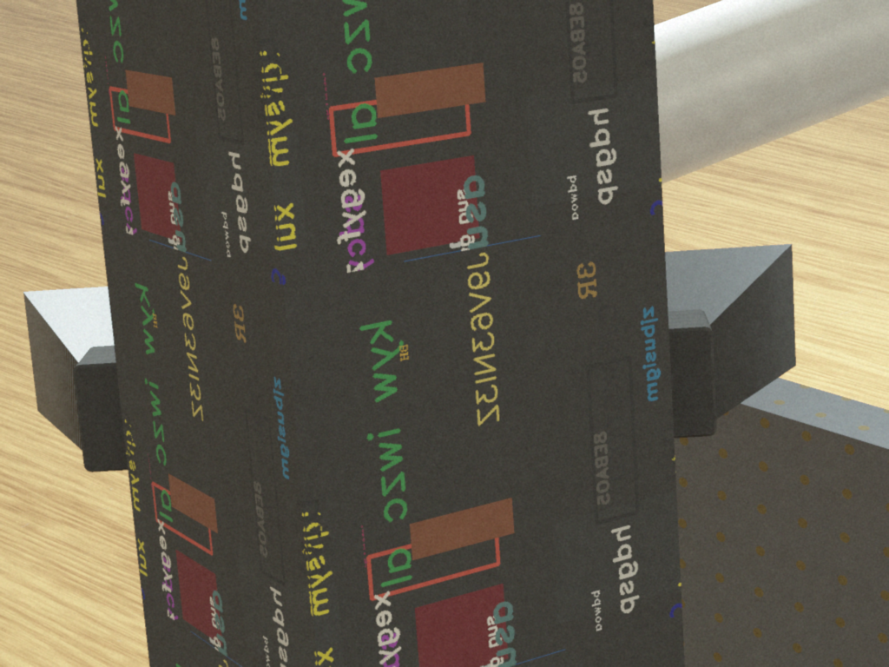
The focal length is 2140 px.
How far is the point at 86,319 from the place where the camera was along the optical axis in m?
0.41

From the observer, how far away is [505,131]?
0.32 metres

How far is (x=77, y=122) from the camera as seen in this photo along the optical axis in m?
3.55

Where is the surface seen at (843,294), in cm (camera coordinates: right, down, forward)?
(51.7, -5.0, 277.6)

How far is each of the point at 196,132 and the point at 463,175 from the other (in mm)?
41

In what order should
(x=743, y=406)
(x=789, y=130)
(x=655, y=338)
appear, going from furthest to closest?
1. (x=789, y=130)
2. (x=743, y=406)
3. (x=655, y=338)

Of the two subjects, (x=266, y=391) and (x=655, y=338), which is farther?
(x=655, y=338)

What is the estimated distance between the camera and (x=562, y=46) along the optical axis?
324 mm

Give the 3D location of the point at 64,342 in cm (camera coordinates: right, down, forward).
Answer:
(-7.0, 0.2, 39.6)

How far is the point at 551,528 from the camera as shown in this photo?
338mm

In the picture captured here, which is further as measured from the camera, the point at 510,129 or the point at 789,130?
the point at 789,130

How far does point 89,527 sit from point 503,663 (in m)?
1.95

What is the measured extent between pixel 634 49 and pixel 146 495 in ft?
0.38

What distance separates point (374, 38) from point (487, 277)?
41mm

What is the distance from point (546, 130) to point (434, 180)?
0.068 feet

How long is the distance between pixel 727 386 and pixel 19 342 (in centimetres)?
239.0

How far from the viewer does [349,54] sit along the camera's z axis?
306 millimetres

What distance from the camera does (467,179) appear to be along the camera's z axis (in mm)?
319

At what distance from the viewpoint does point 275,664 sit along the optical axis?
334mm

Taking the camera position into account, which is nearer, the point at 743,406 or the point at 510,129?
the point at 510,129

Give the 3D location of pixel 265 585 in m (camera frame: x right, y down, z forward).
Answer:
(-0.028, 0.039, 0.332)

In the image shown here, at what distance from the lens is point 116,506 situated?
7.509ft

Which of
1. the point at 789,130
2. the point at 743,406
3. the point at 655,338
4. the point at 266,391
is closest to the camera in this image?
the point at 266,391
